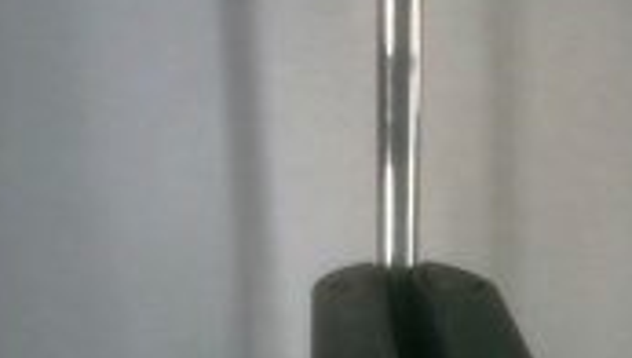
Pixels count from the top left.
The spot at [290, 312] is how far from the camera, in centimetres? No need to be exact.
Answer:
16 cm
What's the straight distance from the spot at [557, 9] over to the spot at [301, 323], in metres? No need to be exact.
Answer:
0.08 m
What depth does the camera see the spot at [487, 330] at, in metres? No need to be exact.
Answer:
0.09 m
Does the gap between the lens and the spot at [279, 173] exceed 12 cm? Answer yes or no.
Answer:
yes
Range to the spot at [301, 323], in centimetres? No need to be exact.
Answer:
16 cm
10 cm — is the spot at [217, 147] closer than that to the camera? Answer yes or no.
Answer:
no
